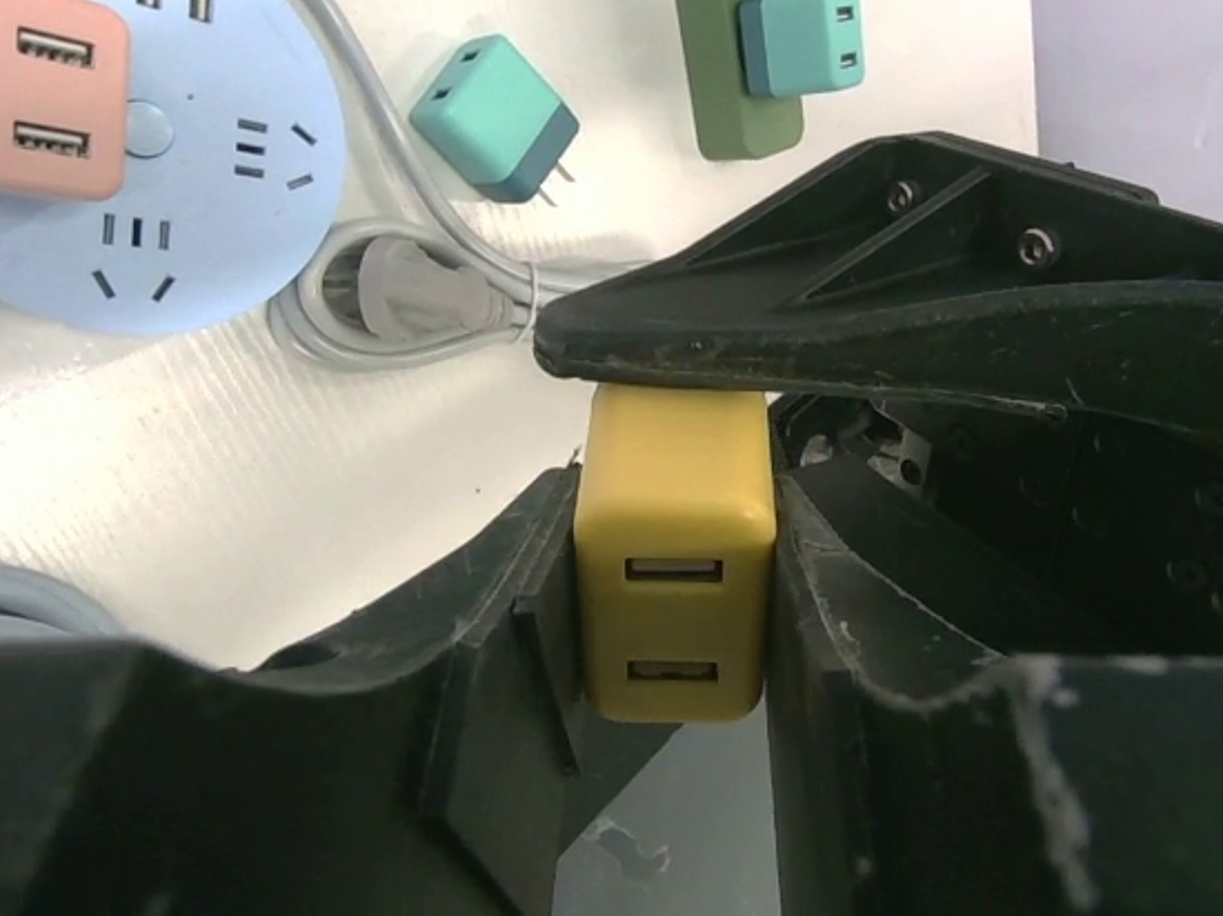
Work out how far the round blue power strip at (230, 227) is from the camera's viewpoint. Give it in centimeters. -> 23.9 centimeters.
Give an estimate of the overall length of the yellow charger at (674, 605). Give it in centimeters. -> 4.7 centimeters.
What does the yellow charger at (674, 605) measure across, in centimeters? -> 2.5 centimeters.
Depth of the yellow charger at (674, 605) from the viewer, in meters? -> 0.114 meters.
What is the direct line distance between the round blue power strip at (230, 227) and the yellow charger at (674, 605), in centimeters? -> 19.3 centimeters.
